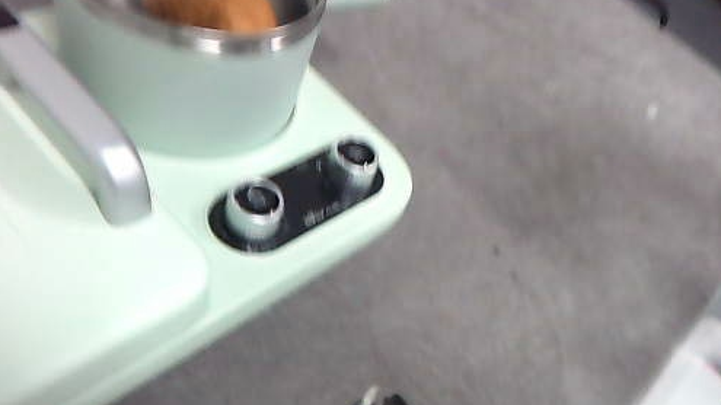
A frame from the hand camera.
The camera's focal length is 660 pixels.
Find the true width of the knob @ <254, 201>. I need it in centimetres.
Approximately 3.3 centimetres
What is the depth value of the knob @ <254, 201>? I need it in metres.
Approximately 0.386 metres
